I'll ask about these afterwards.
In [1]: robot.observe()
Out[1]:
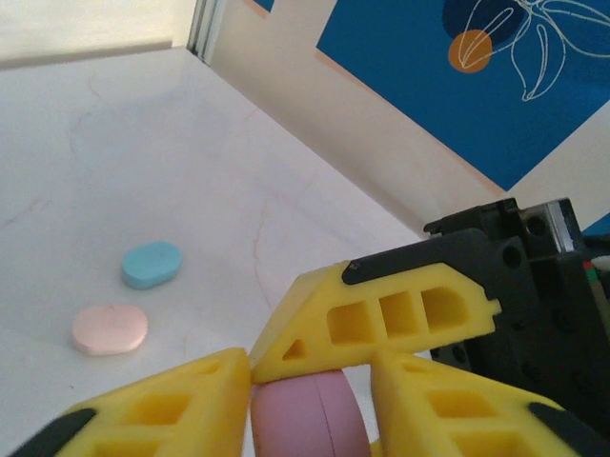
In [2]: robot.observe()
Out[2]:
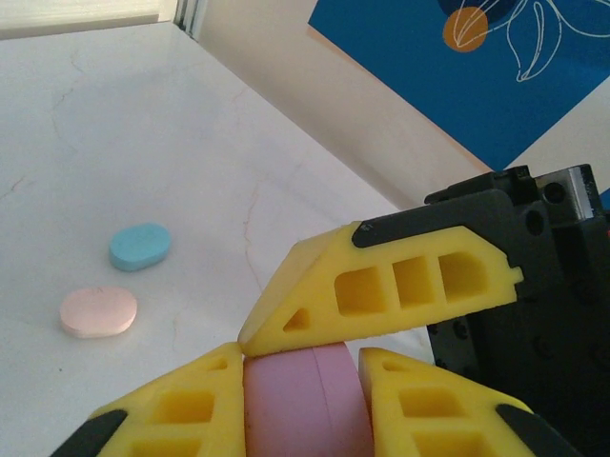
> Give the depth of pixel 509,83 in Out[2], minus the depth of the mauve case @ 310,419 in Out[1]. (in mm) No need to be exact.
463
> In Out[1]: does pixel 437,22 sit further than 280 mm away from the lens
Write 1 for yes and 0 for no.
1
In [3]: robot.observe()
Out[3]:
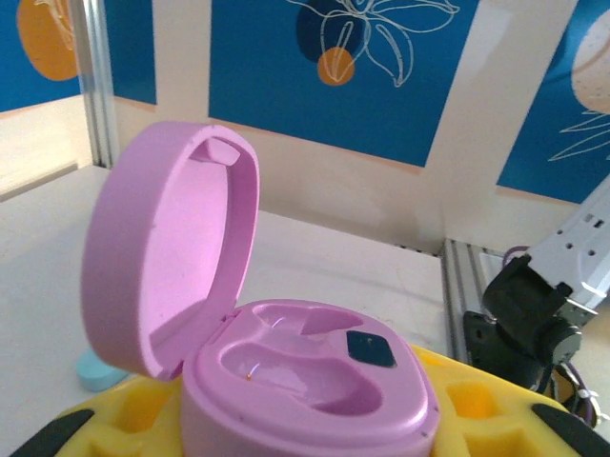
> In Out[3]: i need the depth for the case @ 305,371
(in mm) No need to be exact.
65
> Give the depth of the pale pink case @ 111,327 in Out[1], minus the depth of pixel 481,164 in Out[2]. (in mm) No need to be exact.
-289
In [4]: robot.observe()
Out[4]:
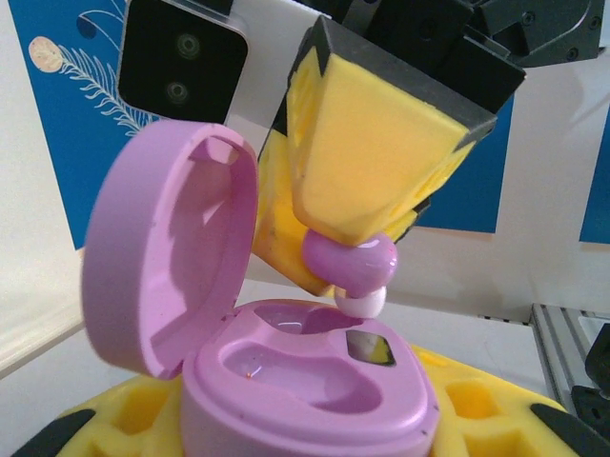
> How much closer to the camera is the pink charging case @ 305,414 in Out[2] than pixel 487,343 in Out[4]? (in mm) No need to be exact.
494
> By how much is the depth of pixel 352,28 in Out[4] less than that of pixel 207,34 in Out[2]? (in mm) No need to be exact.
632
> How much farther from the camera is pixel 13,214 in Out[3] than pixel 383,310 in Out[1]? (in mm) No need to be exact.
471
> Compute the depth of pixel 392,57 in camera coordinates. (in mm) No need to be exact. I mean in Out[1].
614
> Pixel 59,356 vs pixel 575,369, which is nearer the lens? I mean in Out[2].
pixel 575,369
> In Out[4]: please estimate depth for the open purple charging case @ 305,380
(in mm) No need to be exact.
65
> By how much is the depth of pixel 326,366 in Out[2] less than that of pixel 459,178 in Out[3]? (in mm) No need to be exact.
575
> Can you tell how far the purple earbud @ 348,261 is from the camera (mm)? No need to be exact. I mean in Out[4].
76
